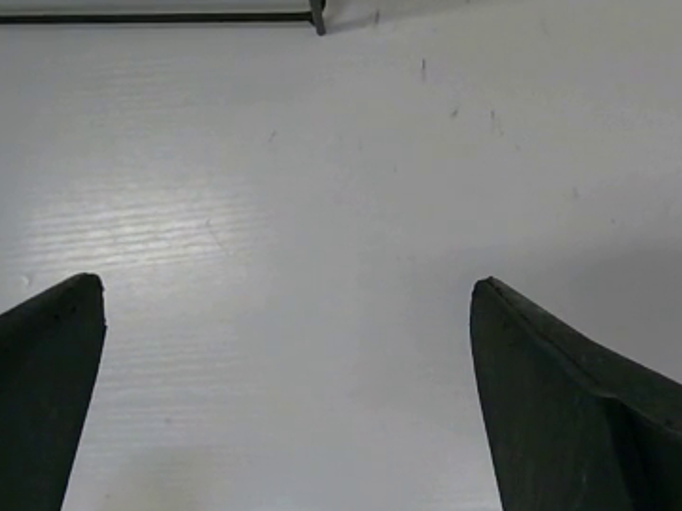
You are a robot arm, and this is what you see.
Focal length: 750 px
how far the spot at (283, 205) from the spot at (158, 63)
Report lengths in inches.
My estimate is 4.1 in.

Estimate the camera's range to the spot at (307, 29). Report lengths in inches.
It's 15.4 in away.

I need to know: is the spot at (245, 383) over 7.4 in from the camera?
yes

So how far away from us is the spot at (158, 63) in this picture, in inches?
15.5 in from the camera.

